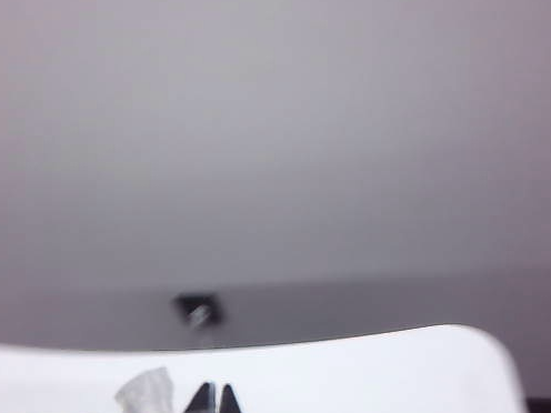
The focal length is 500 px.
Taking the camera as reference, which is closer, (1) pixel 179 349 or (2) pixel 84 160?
(2) pixel 84 160

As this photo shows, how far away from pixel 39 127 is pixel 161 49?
26.2 cm

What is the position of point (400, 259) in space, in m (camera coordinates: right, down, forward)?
(0.219, 0.092, 0.893)

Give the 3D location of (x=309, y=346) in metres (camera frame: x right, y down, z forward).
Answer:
(0.036, 0.149, 0.540)

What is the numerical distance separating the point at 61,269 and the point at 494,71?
87.3cm

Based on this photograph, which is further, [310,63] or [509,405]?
[310,63]

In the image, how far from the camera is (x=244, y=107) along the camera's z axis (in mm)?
746

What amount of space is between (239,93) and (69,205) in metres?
0.406

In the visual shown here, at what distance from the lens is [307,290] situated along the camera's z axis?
3.211 ft

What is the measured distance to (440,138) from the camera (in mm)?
737

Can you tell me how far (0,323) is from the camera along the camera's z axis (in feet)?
3.952

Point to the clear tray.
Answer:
(144,395)

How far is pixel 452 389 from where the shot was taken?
1.543 ft

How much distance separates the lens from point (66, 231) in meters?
0.963

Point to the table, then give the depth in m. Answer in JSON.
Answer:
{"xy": [368, 386], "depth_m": 0.490}

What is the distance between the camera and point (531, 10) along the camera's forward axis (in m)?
0.610

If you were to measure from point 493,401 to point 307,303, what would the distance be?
1.851 ft

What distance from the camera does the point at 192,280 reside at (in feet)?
3.308

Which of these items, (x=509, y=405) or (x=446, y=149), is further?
(x=446, y=149)
